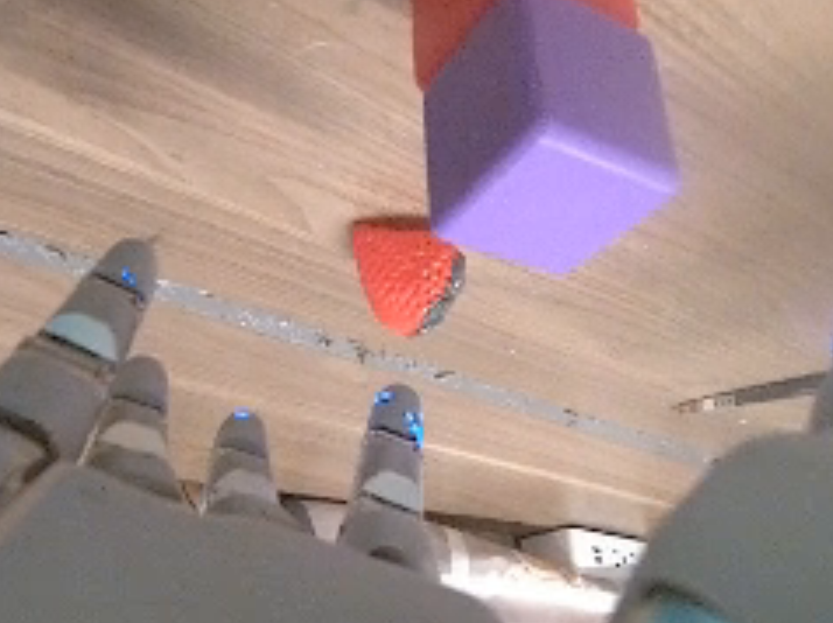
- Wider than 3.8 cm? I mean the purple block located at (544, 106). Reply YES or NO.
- YES
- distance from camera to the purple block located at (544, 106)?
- approx. 154 mm
